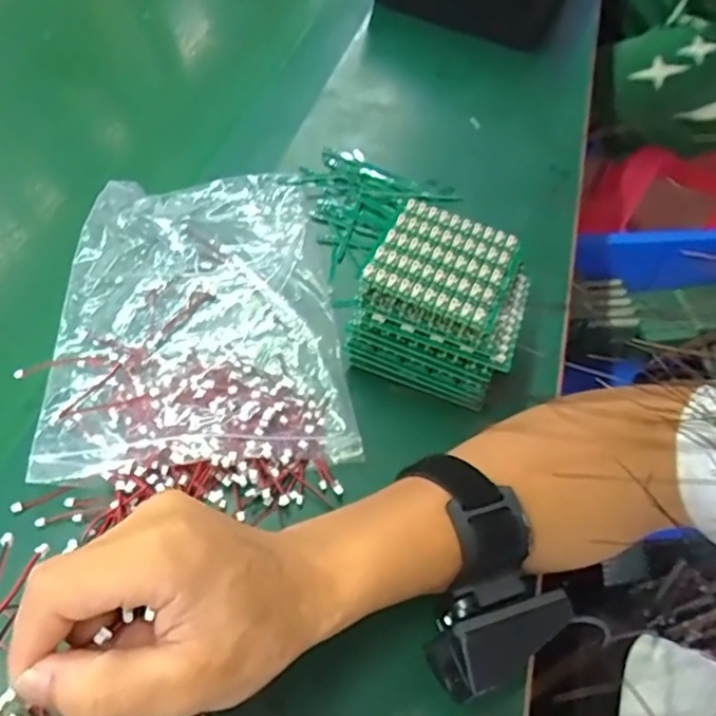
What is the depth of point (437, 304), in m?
0.364
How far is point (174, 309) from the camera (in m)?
0.400
